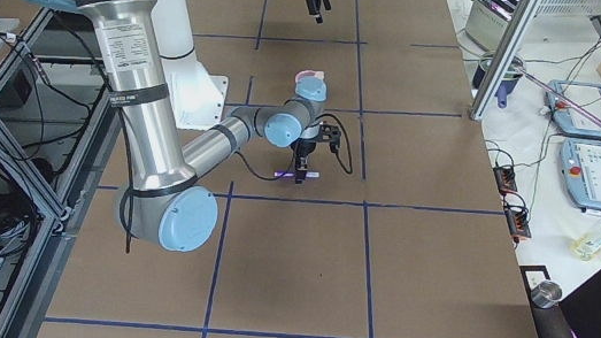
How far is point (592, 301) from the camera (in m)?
0.900
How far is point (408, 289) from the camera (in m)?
1.086
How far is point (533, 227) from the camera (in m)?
1.312
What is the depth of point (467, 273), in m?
1.113
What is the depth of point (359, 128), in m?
1.417
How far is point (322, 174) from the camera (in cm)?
130.3
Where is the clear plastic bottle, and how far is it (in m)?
(587, 245), 1.208 m
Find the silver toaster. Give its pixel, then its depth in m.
(492, 9), 1.753 m
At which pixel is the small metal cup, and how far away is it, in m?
(546, 294), 1.087 m
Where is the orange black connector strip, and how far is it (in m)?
(518, 219), 1.279 m
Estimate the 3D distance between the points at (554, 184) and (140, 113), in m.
1.351
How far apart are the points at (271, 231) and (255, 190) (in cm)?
15.4
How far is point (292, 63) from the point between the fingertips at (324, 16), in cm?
20.3
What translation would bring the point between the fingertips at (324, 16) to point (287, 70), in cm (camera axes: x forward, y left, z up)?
6.6, 13.2, -17.2
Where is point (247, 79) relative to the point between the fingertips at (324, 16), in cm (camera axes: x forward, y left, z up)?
3.5, 28.0, -21.6
